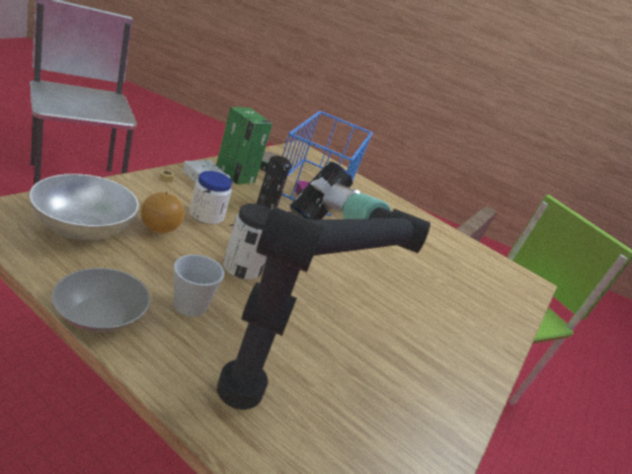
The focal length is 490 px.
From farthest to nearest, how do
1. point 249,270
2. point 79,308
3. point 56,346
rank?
point 56,346
point 249,270
point 79,308

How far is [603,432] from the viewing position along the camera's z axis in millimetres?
2278

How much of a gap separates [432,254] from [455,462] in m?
0.644

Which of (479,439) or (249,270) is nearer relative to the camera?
(479,439)

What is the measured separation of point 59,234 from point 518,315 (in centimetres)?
100.4

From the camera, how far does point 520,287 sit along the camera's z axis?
131.1 centimetres

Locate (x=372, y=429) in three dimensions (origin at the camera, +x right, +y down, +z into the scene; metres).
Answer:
(0.085, 0.288, 0.743)

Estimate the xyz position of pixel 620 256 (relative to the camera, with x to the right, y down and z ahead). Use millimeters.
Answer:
(1127, 71, 1850)

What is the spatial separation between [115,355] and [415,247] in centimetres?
46.5

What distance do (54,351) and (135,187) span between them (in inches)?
35.44

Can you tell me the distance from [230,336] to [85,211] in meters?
0.404

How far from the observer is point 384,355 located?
898 mm

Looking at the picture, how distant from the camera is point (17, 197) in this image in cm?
93.3

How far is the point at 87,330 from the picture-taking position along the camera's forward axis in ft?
2.282

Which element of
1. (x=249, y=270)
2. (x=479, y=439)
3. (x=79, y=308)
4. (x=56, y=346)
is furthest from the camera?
(x=56, y=346)

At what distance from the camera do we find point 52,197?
921 mm

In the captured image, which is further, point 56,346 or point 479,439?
point 56,346

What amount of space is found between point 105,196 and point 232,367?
1.589 ft

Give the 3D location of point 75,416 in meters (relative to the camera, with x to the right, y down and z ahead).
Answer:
(-0.738, 0.550, 1.501)

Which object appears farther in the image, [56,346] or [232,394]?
[56,346]

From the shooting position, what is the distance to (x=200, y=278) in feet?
2.789

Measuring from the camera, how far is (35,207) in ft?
2.710

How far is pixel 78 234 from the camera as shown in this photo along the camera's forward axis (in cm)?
83.7
